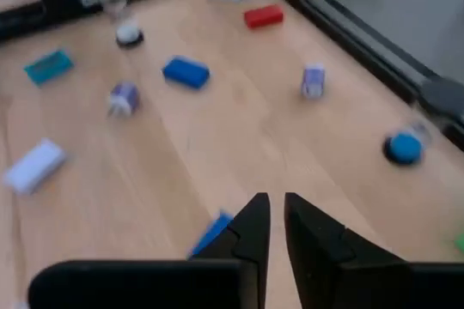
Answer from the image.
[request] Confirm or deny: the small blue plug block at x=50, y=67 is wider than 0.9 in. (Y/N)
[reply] Y.
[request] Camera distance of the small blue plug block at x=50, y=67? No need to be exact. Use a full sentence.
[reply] The camera's distance to the small blue plug block at x=50, y=67 comes out to 17 in.
